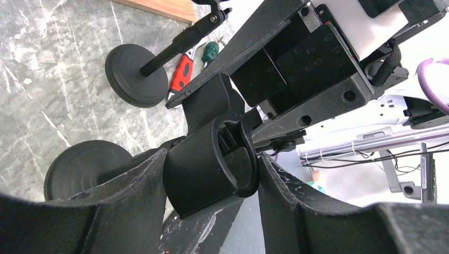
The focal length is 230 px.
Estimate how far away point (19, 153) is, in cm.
24.0
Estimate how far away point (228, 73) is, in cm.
18.2
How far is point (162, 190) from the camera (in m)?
0.122
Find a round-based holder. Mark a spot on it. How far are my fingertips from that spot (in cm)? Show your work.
Where the fingertips would meet: at (214, 155), depth ≈ 14.9 cm
Round-based holder: at (142, 90), depth ≈ 36.7 cm
Ahead = object depth - fingertip depth = 36.7 - 14.9 = 21.8 cm
Right of the fingertips ≈ -12.5 cm
Down from the fingertips ≈ -7.9 cm
Straight-line distance = sqrt(ahead^2 + right^2 + down^2) = sqrt(21.8^2 + (-12.5)^2 + (-7.9)^2) = 26.3 cm
